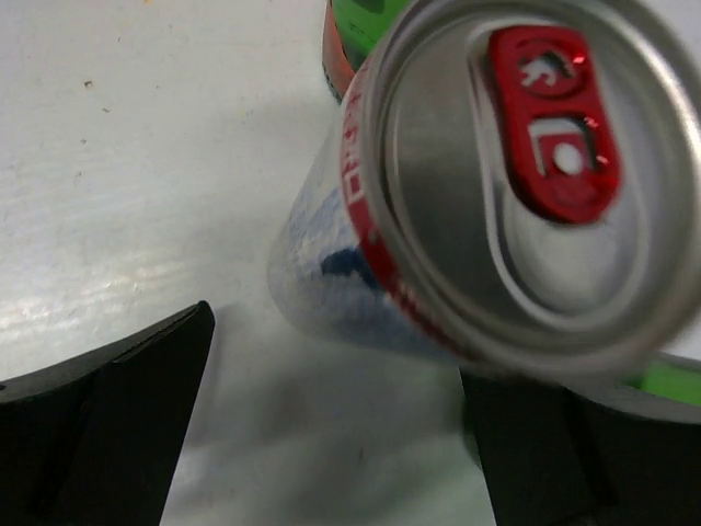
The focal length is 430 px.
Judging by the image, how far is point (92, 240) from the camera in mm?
157

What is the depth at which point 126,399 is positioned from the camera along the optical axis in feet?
0.309

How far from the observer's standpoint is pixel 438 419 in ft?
0.594

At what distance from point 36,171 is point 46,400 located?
12.0 centimetres

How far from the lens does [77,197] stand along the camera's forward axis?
0.515 ft

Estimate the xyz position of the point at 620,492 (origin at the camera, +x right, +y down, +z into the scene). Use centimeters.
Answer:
(3.9, 3.3, 6.1)

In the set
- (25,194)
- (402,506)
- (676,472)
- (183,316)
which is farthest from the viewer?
(402,506)

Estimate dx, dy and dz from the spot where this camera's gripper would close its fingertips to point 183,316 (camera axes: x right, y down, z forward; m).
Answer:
(-0.045, -0.002, -0.018)

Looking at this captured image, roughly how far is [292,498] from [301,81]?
0.170 metres

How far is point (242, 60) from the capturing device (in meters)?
0.178

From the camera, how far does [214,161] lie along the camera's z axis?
171mm

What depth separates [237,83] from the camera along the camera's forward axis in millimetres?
176

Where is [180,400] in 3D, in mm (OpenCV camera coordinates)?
(-49, 39, 123)

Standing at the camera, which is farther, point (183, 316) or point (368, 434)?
point (368, 434)

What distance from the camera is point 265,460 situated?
0.163 metres

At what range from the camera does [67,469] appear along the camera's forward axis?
0.075m

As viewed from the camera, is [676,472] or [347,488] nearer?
[676,472]

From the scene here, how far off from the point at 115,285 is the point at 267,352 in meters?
0.061

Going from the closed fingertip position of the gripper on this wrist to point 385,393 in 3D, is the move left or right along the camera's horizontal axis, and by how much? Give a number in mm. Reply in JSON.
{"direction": "right", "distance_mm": 21}

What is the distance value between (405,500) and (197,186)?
0.498 feet

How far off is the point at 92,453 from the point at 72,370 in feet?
0.056

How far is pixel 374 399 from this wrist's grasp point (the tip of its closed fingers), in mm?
48

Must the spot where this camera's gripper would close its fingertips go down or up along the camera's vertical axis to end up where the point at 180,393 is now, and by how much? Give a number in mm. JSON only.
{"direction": "down", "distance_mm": 19}

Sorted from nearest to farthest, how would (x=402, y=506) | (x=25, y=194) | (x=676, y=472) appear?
(x=676, y=472) < (x=25, y=194) < (x=402, y=506)

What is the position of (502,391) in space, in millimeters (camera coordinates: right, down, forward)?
(37, 31, 104)
